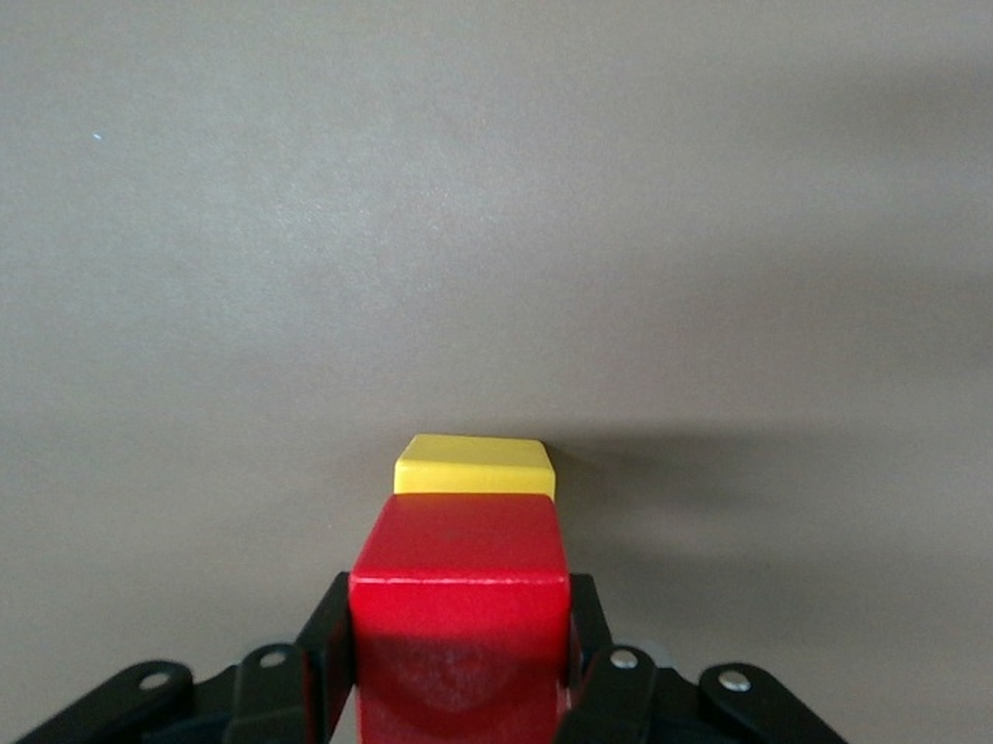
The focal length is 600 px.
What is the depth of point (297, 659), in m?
0.115
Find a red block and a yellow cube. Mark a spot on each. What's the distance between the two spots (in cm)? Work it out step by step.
Red block: at (460, 577), depth ≈ 13.1 cm
Yellow cube: at (439, 464), depth ≈ 18.2 cm
Difference in the image plane ≈ 2.0 cm
Depth difference = 18.2 - 13.1 = 5.1 cm
Distance = sqrt(difference in the image plane^2 + depth difference^2) = sqrt(2.0^2 + 5.1^2) = 5.5 cm
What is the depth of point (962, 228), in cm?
22.1
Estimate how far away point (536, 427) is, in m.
0.227
